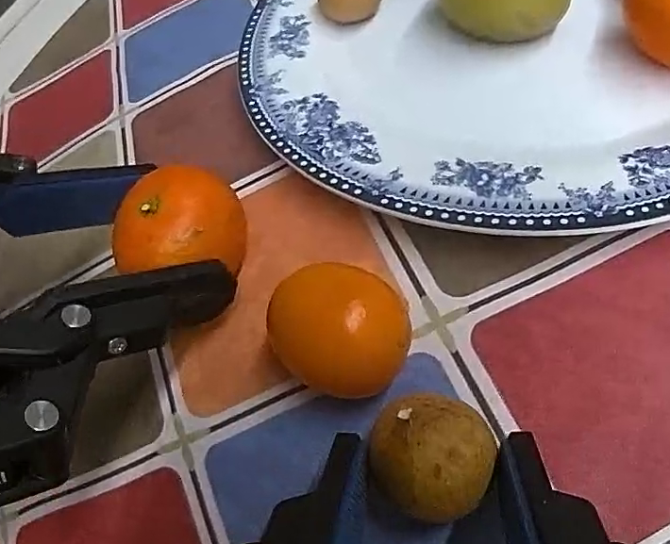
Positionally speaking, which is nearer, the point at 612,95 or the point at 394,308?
the point at 394,308

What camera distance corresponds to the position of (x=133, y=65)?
0.840 ft

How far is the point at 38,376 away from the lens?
0.106 meters

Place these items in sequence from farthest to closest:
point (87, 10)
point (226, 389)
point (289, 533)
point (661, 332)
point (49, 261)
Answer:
point (87, 10) > point (49, 261) > point (226, 389) > point (661, 332) > point (289, 533)

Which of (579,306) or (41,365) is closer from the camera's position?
(41,365)

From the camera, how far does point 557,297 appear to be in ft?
0.461

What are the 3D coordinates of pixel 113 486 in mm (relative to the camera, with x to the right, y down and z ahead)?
(-65, 60, 150)

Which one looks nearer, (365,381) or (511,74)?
(365,381)

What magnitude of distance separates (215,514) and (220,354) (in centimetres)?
4.4

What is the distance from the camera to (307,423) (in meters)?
0.143

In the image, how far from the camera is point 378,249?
16.3 centimetres

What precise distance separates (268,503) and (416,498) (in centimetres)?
4.4

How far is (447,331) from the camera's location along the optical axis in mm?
145

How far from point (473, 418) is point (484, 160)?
77 mm

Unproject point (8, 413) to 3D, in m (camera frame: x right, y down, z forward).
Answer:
(-0.062, 0.025, 0.095)

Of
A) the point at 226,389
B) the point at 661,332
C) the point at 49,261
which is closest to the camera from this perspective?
the point at 661,332

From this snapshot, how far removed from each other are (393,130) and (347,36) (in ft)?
0.202

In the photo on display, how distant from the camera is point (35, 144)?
9.83 inches

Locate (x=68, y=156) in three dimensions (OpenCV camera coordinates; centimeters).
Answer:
(-11.9, -5.0, 23.5)

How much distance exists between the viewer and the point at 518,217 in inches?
5.52

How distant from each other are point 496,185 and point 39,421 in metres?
0.123

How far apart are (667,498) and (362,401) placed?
0.254 ft

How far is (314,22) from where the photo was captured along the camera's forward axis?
21.6 centimetres
